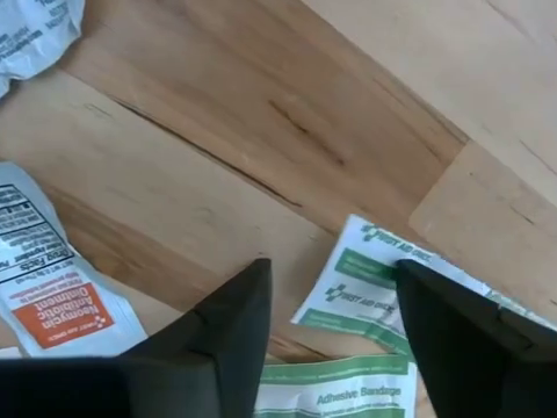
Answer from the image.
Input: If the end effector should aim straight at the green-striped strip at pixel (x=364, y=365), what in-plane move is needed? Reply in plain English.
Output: 1.1 cm right and 3.7 cm down, roughly.
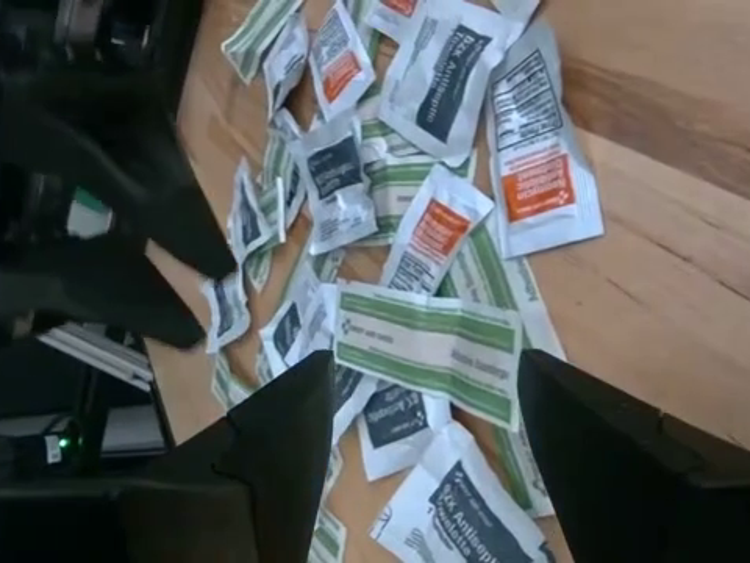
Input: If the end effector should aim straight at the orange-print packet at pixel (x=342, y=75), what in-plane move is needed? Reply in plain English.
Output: 2.9 cm left and 6.2 cm up, roughly.
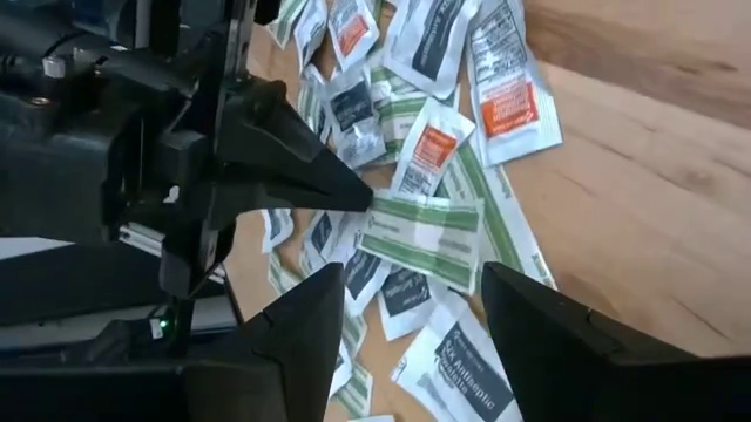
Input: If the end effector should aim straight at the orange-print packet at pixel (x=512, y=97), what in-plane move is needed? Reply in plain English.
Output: 3.8 cm right and 4.5 cm up, roughly.
